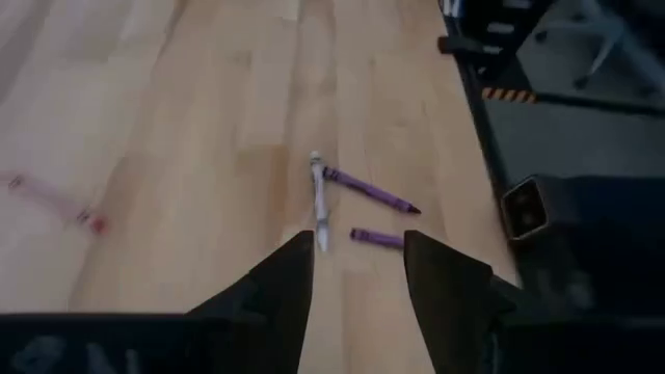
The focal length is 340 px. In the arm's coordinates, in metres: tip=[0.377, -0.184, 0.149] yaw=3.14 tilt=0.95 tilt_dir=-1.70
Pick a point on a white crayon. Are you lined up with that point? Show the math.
White crayon: pixel (319, 201)
Spot straight below the gripper: (315, 336)
Gap right in the image ≈ 0.000 m
Gap up in the image ≈ 0.106 m
Image right, in the arm's axes = (cos(yaw), sin(yaw)) = (cos(3.14), sin(3.14)) = (-1.000, 0.002)
Image up, in the arm's axes = (-sin(yaw), cos(yaw)) = (-0.002, -1.000)
Move = gap right × image right + gap up × image up = 0.000 × (-1.000, 0.002) + 0.106 × (-0.002, -1.000) = (0.000, -0.106) m
New position = tip + move = (0.377, -0.184) + (0.000, -0.106) = (0.377, -0.290) m
Distance to move = √(0.000² + (-0.106)²) = 0.106 m
Lined up (within 0.02 m)? 0.106 ≥ 0.02, so no
